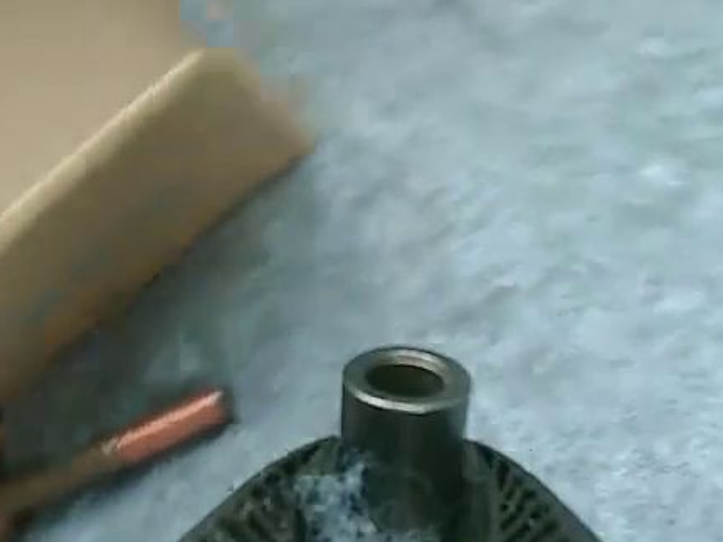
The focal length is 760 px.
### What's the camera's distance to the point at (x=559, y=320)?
16.7 cm.

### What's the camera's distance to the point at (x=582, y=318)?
16.5 cm.

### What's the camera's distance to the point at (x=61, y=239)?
17.2 cm.

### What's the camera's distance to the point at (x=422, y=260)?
17.9 cm.

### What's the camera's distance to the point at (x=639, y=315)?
16.1 cm.

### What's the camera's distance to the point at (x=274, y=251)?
19.2 cm.

